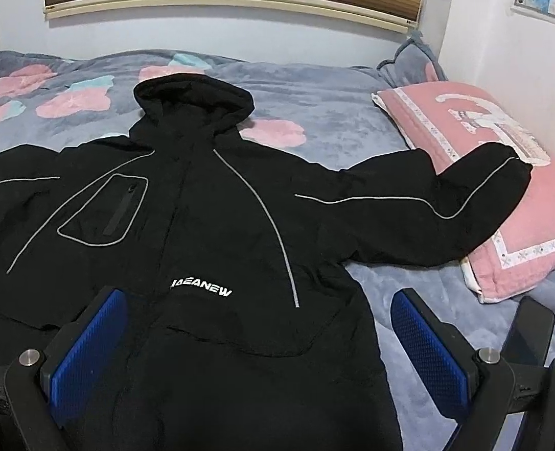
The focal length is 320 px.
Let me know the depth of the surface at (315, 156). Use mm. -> 636
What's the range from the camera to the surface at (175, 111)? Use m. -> 0.641
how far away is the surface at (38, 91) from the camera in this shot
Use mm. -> 753
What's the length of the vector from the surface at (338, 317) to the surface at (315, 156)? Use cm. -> 39.5
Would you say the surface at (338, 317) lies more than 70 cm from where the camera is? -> no
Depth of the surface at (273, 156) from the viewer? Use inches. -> 22.4
